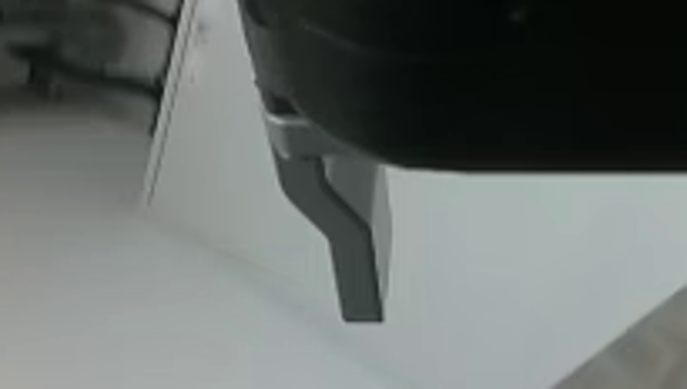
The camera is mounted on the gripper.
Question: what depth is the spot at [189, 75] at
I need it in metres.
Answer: 1.70 m

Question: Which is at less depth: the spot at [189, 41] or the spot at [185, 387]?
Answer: The spot at [185, 387]

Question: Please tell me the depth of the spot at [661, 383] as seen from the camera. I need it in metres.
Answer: 0.48 m

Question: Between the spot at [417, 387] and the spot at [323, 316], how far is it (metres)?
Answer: 0.20 m

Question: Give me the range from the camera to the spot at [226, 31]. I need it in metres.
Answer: 1.63 m

